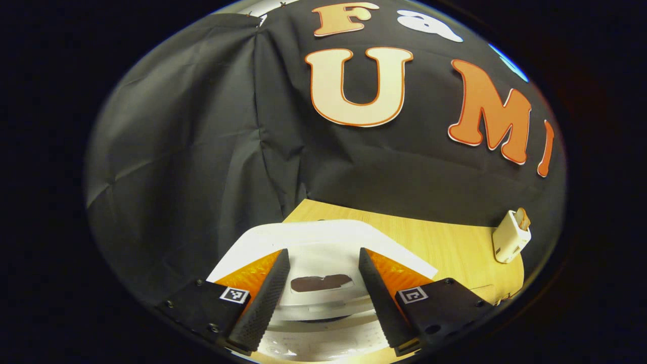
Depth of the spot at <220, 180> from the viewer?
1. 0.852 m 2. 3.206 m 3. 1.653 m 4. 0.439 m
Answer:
4
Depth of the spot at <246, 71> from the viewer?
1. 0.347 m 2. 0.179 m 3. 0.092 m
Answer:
1
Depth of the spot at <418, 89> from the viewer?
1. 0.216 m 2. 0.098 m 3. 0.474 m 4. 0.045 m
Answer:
1
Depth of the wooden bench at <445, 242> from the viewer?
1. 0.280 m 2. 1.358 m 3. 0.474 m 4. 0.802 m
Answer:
1
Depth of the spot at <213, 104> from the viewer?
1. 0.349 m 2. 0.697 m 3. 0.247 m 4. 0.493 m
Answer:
1
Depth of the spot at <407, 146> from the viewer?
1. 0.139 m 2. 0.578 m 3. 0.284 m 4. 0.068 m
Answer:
3
